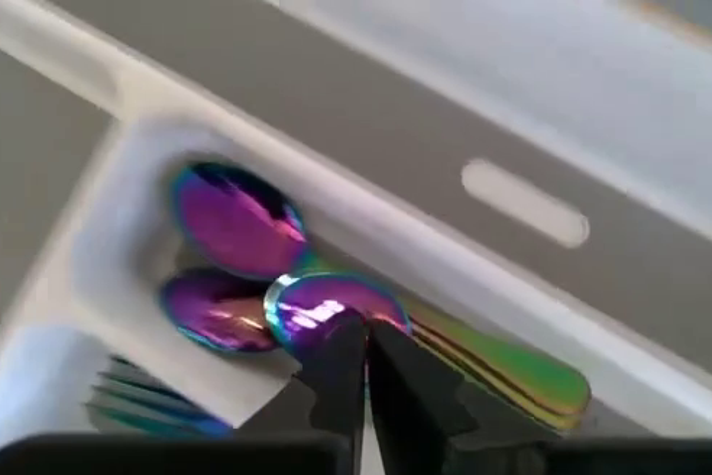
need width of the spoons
2.7 cm
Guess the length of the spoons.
4.0 cm
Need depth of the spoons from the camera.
12.8 cm
